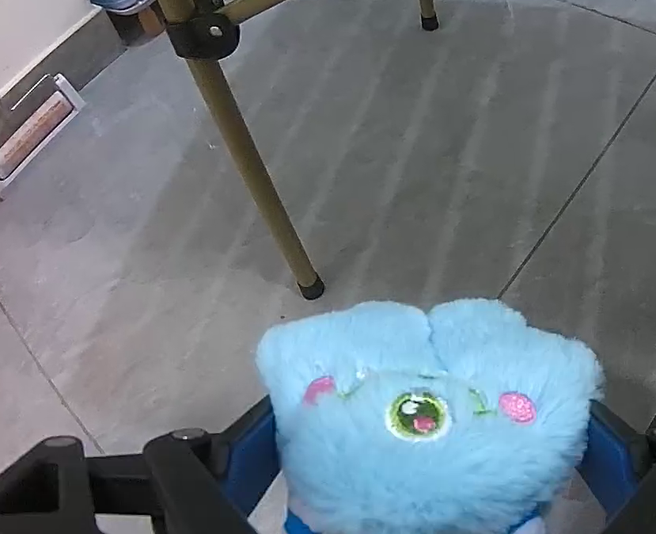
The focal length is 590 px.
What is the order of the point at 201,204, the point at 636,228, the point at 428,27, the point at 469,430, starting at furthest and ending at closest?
the point at 428,27 > the point at 201,204 > the point at 636,228 > the point at 469,430

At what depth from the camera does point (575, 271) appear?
1.655 feet

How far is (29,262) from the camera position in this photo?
72.5 centimetres

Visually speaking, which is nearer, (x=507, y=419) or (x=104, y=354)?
(x=507, y=419)

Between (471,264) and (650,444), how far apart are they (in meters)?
0.452

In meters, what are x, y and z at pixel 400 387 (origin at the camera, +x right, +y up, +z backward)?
(0.015, -0.026, -0.123)

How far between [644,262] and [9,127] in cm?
89.9

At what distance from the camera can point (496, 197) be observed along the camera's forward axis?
57.3 centimetres

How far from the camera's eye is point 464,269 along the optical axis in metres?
0.539

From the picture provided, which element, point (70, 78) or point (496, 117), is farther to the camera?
point (70, 78)

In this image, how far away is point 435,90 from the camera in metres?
0.679

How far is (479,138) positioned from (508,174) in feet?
0.206

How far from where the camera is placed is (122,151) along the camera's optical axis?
2.572 feet

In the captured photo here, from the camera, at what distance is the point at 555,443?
0.370 feet

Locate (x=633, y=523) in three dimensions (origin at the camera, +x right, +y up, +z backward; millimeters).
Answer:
(39, -34, -65)

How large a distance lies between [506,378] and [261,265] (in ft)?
1.629

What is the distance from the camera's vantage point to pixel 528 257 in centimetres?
52.7

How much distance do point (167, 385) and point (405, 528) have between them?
491mm

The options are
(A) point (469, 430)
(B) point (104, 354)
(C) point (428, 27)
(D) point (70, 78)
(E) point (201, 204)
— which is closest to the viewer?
(A) point (469, 430)

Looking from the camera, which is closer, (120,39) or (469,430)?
(469,430)

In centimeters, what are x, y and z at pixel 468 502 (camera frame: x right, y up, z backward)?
(2.6, -4.7, -10.8)

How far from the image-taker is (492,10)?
74.2 cm

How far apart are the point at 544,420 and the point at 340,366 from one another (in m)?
0.047
